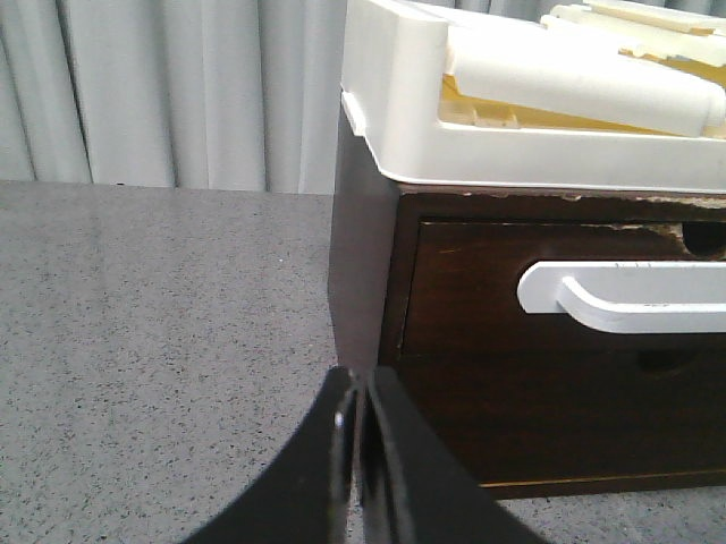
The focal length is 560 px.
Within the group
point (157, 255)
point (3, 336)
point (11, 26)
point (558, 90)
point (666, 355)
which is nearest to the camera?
point (558, 90)

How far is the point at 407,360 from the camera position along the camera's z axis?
298mm

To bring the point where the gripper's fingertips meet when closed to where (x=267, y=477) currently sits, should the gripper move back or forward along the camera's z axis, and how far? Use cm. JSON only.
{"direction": "back", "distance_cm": 4.3}

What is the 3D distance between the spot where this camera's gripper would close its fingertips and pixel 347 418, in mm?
27

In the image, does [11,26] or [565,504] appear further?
[11,26]

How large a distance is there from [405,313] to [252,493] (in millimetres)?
216

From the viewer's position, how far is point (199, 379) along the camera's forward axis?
43.8cm

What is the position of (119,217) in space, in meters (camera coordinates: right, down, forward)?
(-0.292, -0.039, 0.673)

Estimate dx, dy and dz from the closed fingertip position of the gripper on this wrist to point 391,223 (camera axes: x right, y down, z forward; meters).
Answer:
(0.014, -0.045, 0.147)

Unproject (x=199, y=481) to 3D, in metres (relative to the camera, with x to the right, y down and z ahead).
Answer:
(-0.104, 0.146, 0.355)

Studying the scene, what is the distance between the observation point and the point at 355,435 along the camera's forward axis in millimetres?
95

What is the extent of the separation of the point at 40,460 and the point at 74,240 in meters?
0.311

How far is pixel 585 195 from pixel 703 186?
2.61 inches

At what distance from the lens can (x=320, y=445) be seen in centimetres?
8.1

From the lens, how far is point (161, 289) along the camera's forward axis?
1.782 ft

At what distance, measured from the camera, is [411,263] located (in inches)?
10.65

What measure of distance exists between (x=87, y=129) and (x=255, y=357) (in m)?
0.434

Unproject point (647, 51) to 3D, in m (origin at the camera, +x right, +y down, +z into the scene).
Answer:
(0.161, -0.112, 0.321)

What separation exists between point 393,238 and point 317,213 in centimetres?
47.5

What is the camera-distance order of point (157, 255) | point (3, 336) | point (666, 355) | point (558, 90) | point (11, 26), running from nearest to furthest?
1. point (558, 90)
2. point (666, 355)
3. point (3, 336)
4. point (157, 255)
5. point (11, 26)

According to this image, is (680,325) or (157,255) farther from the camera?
(157,255)

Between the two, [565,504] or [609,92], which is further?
[565,504]

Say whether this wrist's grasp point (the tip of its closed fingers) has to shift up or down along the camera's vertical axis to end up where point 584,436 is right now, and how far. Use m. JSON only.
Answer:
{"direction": "down", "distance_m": 0.081}

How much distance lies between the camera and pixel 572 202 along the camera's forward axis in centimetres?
26.9

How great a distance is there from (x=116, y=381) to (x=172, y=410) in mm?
57

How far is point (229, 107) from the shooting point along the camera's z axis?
28.23 inches

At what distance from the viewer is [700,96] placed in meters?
0.267
